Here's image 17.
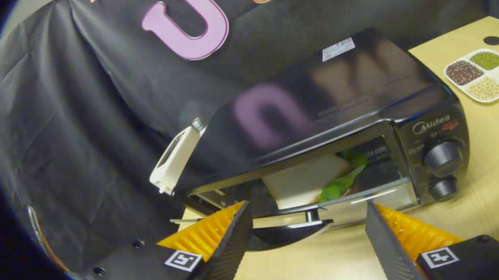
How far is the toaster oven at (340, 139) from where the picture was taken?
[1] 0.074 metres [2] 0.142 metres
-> 2
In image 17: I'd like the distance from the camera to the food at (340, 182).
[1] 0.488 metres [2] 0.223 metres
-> 2
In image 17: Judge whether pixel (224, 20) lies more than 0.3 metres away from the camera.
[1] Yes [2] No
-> 1
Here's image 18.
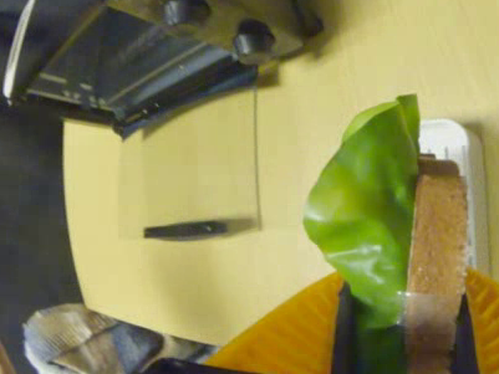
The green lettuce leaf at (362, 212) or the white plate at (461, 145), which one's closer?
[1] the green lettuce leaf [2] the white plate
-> 1
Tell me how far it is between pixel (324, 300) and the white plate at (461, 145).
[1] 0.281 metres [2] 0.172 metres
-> 2
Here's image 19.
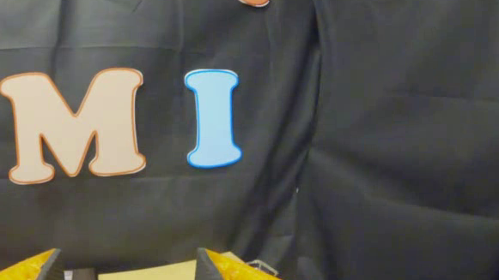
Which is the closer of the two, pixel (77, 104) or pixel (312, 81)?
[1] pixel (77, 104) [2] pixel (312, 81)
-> 1
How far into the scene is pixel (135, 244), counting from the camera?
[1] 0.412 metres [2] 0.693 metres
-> 2
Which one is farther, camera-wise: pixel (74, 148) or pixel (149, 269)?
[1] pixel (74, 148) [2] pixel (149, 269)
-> 2
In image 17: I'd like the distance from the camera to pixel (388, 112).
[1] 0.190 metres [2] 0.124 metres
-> 2
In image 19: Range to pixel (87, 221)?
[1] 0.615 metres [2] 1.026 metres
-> 1
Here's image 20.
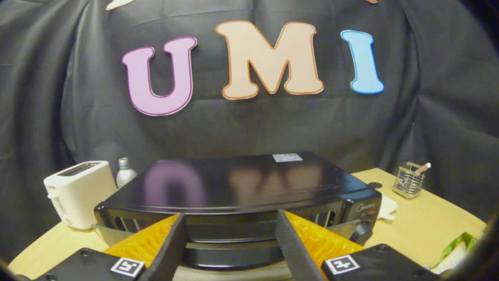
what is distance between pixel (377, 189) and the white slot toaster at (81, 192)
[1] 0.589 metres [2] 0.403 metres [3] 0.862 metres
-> 3
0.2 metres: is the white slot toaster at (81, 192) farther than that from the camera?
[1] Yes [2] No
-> 1
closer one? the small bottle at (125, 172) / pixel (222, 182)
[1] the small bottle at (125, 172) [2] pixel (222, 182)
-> 2
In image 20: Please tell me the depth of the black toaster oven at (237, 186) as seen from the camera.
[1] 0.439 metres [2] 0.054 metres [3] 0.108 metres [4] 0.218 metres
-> 4
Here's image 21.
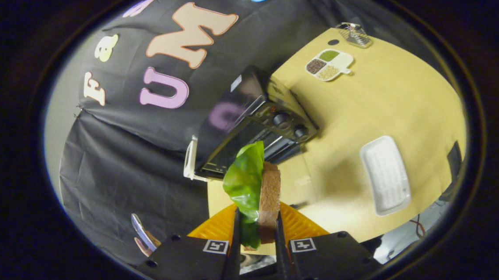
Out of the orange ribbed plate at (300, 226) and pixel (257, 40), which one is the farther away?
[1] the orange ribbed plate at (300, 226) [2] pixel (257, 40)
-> 2
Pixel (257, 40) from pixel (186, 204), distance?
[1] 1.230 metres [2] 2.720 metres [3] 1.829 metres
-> 1
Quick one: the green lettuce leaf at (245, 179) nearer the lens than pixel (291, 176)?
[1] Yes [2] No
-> 1
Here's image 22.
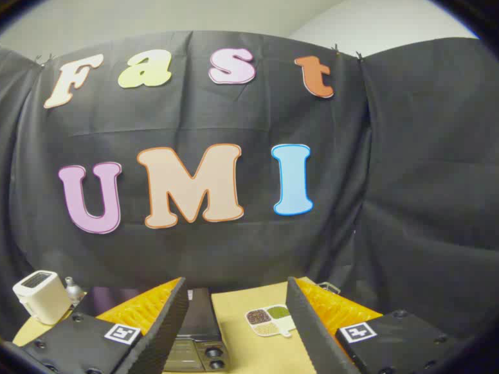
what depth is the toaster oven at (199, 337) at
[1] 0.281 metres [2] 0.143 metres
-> 1
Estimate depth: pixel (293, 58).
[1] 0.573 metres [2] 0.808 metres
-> 2
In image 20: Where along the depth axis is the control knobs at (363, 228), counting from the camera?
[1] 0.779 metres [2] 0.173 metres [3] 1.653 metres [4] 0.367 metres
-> 2
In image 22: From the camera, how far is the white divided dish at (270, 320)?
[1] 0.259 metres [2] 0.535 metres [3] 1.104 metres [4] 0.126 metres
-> 2
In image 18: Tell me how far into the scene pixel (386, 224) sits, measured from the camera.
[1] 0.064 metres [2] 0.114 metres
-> 2
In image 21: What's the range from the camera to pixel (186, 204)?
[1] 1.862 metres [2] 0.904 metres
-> 2
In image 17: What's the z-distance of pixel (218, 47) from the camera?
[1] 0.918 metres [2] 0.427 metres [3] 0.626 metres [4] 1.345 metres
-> 3
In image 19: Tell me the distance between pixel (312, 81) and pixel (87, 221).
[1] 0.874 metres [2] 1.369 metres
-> 1
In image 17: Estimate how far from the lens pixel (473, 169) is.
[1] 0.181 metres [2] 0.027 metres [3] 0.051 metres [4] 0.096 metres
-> 1
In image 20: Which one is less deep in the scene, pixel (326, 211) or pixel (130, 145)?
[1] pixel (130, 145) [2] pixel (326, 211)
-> 2
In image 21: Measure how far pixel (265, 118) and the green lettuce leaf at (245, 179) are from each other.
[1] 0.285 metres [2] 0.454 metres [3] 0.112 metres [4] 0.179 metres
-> 4
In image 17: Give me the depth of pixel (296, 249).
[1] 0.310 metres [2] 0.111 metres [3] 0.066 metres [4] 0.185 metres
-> 1
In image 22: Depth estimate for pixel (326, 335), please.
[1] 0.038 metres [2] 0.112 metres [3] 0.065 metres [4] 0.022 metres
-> 3
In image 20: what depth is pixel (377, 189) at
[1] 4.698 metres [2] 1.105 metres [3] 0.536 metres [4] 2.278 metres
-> 3
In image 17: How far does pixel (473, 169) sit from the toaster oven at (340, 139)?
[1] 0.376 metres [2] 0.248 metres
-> 2
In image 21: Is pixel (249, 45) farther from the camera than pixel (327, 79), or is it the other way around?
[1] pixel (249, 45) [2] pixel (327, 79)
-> 1
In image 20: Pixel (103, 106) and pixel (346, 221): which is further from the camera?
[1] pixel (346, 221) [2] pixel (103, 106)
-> 2
